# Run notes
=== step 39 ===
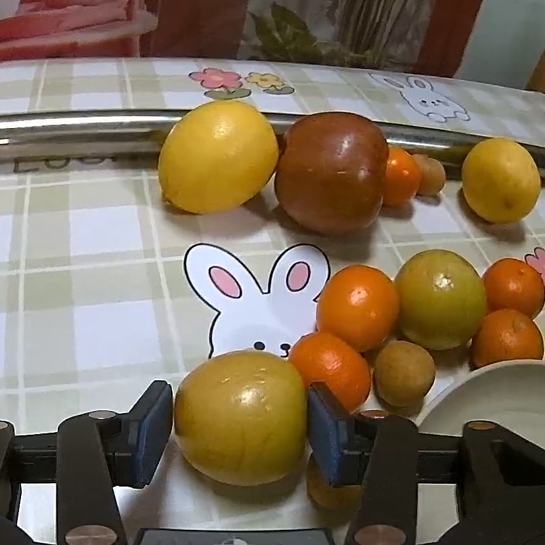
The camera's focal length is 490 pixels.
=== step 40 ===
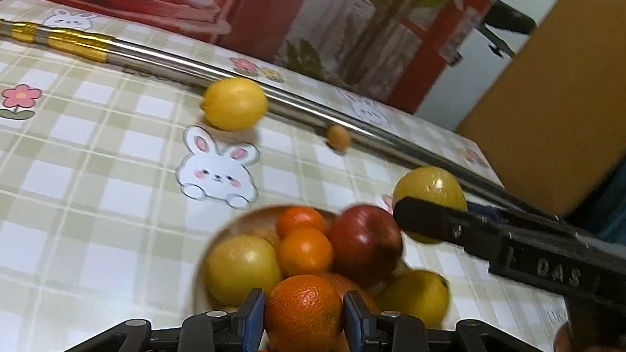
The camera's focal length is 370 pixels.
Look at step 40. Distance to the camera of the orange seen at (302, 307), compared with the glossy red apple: closer.
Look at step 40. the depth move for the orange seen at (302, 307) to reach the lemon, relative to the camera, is farther
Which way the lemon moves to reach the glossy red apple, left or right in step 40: right.
